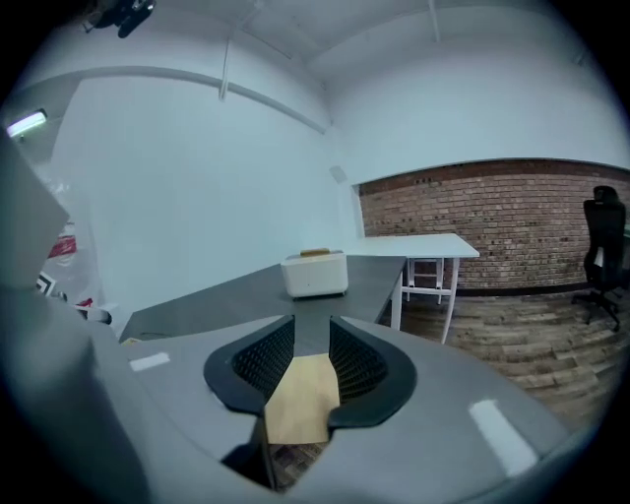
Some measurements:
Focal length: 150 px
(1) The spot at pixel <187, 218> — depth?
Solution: approximately 61.2 centimeters
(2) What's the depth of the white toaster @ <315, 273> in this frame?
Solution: approximately 44.0 centimeters
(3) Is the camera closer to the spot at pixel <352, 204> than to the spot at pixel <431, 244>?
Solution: no
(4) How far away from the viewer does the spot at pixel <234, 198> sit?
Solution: approximately 81.1 centimeters
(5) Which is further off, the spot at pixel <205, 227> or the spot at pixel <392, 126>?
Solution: the spot at pixel <392, 126>
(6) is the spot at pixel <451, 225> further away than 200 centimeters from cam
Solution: no
